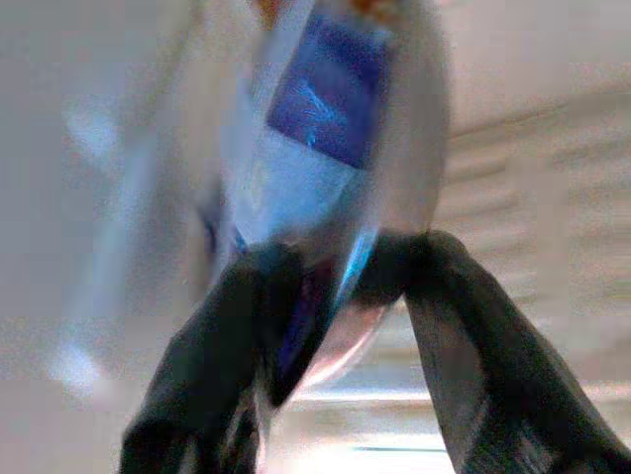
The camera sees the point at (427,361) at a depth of 3 inches.
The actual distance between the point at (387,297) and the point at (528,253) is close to 9 inches.
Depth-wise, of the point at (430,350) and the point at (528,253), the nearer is the point at (430,350).
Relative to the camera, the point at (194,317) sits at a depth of 3 inches.
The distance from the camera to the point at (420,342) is 3 inches.
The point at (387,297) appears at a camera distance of 3 inches.
